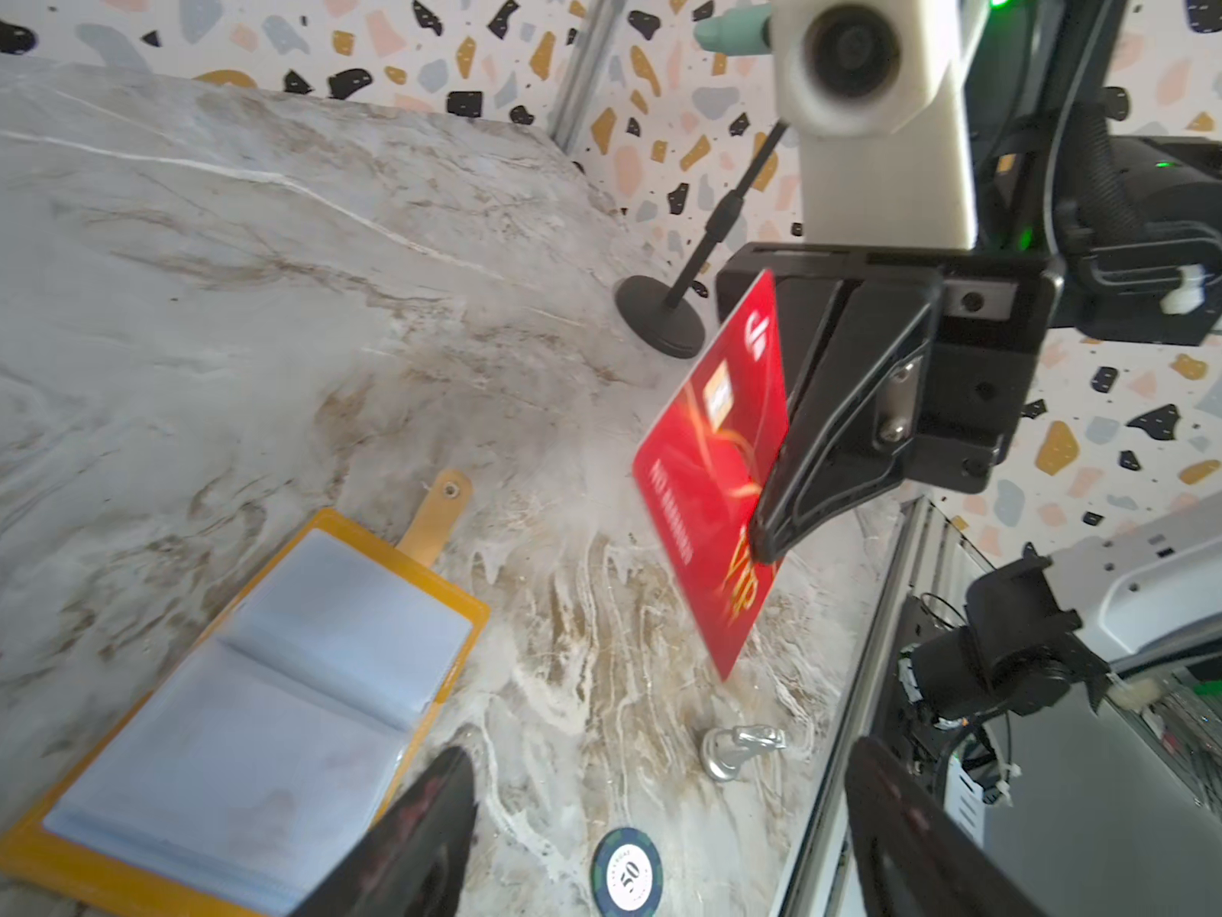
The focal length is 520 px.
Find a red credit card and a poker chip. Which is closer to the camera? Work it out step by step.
Red credit card: pixel (712, 476), depth ≈ 10.9 cm
Poker chip: pixel (628, 873), depth ≈ 26.5 cm
Depths: 10.9 < 26.5
Answer: red credit card
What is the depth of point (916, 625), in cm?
52.3
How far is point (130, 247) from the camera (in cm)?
31.1
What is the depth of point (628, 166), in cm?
76.4
